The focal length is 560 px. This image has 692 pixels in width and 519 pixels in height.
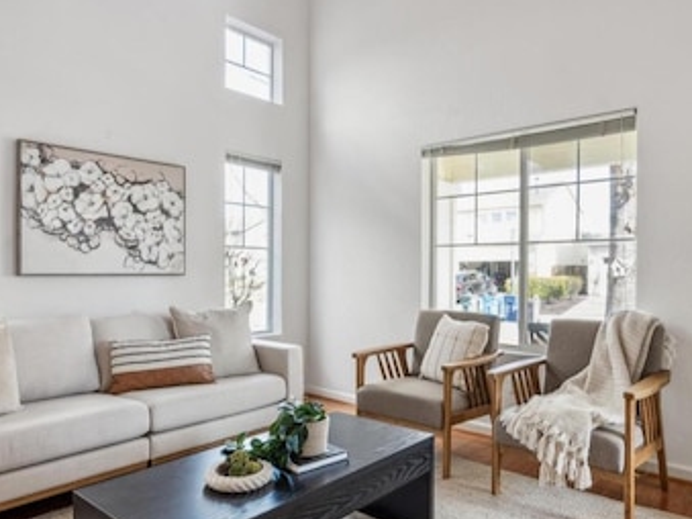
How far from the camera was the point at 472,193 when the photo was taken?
13.4ft

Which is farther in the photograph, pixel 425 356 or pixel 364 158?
pixel 364 158

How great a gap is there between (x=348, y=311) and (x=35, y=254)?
2339 mm

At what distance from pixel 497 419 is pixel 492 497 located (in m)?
0.38

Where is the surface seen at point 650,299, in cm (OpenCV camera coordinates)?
(172, 23, 312)

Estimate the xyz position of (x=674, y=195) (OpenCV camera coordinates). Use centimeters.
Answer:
(181, -35, 306)

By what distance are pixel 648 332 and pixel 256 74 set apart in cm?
360

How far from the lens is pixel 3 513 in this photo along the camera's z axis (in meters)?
2.65

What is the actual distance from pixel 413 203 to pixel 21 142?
260 centimetres

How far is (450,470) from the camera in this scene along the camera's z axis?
306cm

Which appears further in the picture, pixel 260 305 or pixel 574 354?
pixel 260 305

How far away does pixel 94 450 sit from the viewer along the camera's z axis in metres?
2.72

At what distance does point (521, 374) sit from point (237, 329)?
1856mm

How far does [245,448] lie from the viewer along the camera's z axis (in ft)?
6.53

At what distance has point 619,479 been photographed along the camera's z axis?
2.96 m

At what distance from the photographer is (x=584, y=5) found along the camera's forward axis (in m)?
3.44

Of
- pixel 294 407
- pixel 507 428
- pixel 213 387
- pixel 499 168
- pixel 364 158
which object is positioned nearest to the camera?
pixel 294 407

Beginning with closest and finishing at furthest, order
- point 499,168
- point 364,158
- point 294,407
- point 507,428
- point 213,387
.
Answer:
point 294,407 → point 507,428 → point 213,387 → point 499,168 → point 364,158

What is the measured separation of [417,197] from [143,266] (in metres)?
2.04

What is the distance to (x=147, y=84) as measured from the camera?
13.0 feet

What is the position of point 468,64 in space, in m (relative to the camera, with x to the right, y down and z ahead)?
(0.87, -1.37, 3.99)

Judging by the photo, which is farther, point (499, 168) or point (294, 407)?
point (499, 168)

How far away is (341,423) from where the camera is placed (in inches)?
100
